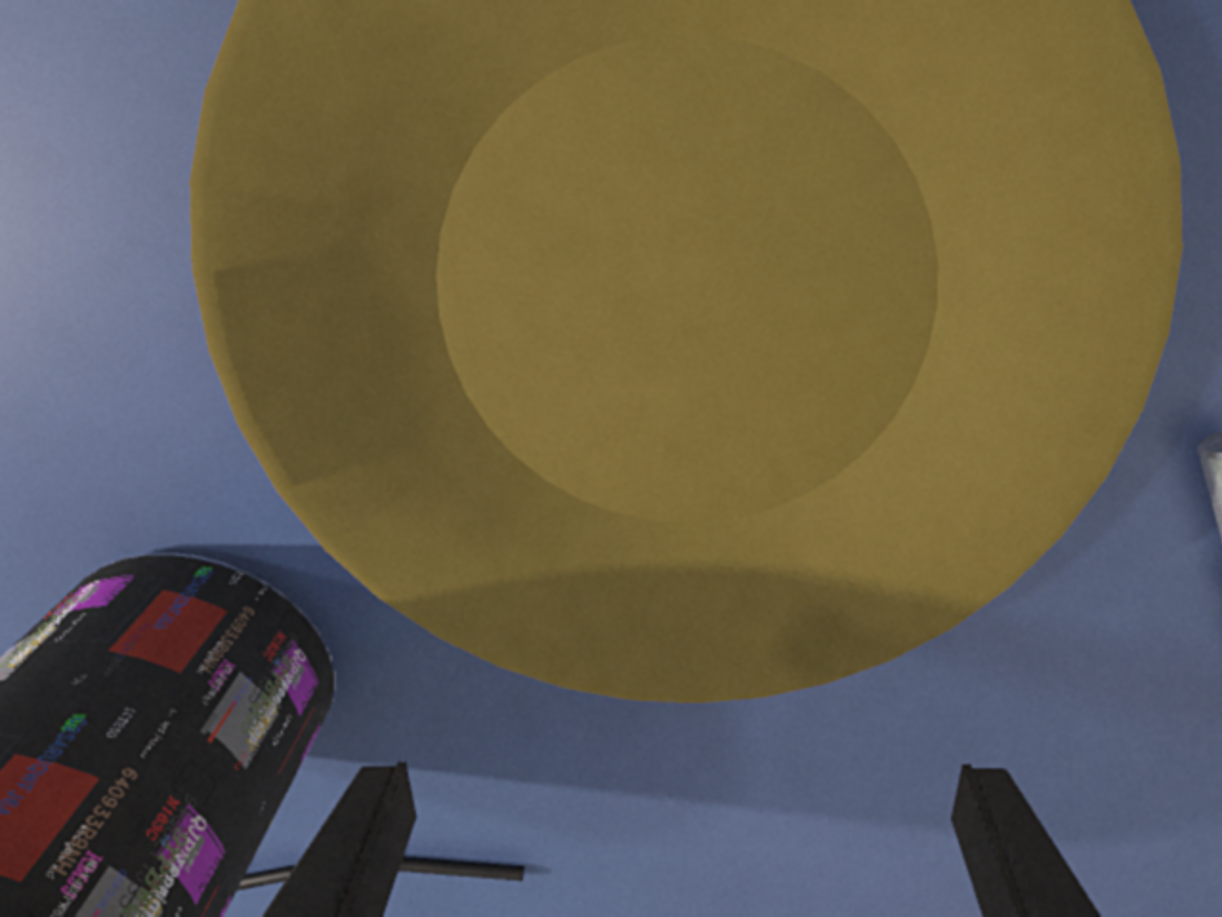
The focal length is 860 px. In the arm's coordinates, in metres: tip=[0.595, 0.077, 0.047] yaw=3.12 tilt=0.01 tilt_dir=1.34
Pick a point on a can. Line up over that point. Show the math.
Can: at (113, 753)
Spot straight below the gripper: (687, 526)
Offset right in the picture ≈ -0.115 m
Offset up in the picture ≈ -0.016 m
Picture right, in the arm's axes = (cos(yaw), sin(yaw)) = (cos(3.12), sin(3.12)) = (-1.000, 0.022)
Picture up, in the arm's axes = (-sin(yaw), cos(yaw)) = (-0.022, -1.000)
Move = offset right × picture right + offset up × picture up = -0.115 × (-1.000, 0.022) + (-0.016) × (-0.022, -1.000) = (0.115, 0.013) m
New position = tip + move = (0.595, 0.077) + (0.115, 0.013) = (0.710, 0.090) m
Distance to move = √(0.115² + 0.013²) = 0.116 m
Lined up before the move (within 0.02 m)? 0.116 ≥ 0.02, so no
